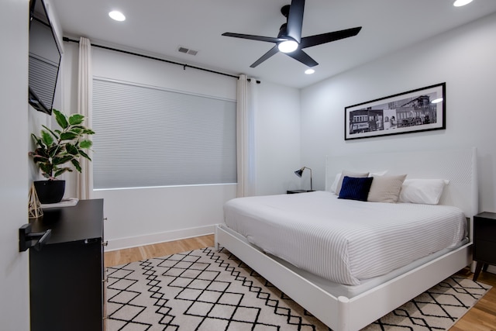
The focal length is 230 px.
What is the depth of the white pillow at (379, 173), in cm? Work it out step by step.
Edges: (368, 174), (387, 172)
True span: about 26.1 cm
Apparent span = sqrt((387 - 368)^2 + (174 - 172)^2) = 19 px
Depth = focal length * true span / apparent span = 230 * 26.1 / 19 = 315.9 cm
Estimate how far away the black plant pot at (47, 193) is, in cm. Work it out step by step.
Edges: (33, 185), (65, 185)
True span: about 24.0 cm
Apparent span = 65 - 33 = 32 px
Depth = focal length * true span / apparent span = 230 * 24.0 / 32 = 172.5 cm
